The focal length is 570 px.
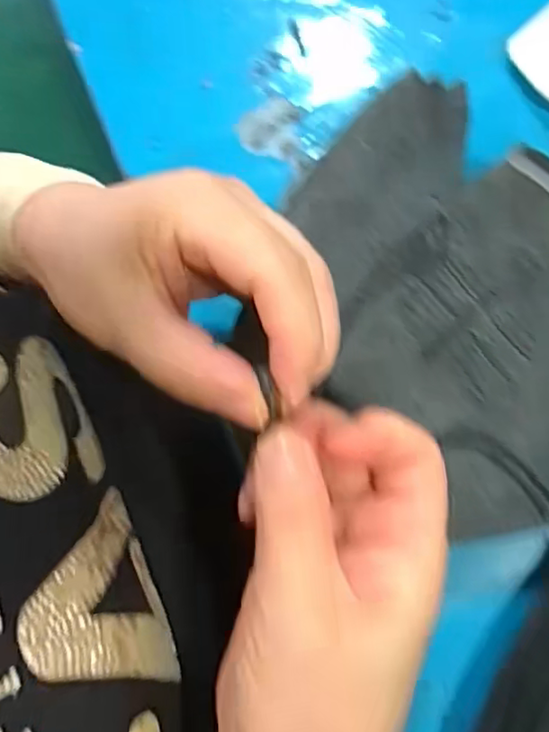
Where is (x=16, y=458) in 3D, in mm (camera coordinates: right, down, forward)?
(-81, 24, 211)

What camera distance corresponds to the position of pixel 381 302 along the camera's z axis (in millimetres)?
250

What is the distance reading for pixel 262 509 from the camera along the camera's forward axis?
0.613 ft

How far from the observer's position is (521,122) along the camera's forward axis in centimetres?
27.0

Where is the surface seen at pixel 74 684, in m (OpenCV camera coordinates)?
(-0.054, 0.085, 0.194)

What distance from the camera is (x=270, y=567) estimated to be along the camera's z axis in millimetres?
182

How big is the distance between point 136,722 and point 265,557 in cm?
6.5

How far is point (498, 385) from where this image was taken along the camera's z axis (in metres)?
0.242

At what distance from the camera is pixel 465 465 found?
0.243 m

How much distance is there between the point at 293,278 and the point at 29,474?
0.361 ft

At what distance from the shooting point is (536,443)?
239mm

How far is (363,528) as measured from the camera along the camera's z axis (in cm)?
19.4

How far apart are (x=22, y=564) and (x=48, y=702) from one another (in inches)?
1.48

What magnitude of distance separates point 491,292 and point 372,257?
55mm

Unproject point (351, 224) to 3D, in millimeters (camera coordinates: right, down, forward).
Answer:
(38, -69, 246)

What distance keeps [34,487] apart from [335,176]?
16.7 cm

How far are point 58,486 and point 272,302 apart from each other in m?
0.102

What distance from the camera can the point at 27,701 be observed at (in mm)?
186

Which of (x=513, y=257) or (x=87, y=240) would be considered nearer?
(x=87, y=240)
